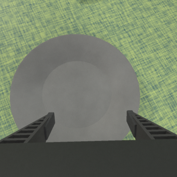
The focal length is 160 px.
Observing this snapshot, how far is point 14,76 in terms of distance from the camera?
0.232m

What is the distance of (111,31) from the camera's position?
0.920ft

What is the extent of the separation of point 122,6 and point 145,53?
104 millimetres

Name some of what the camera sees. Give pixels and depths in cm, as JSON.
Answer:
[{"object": "plate", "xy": [76, 89], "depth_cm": 24.6}]

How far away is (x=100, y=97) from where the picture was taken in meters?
0.245

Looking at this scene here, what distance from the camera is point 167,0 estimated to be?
11.99 inches

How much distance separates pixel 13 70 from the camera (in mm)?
253

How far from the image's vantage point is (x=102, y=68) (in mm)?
255

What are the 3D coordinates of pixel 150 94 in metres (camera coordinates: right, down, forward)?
(0.103, 0.009, 0.254)

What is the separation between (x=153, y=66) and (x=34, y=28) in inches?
8.53

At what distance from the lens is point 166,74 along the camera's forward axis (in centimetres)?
26.4

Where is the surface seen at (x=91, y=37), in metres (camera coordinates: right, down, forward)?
(0.006, -0.083, 0.254)

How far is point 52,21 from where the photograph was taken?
280 millimetres
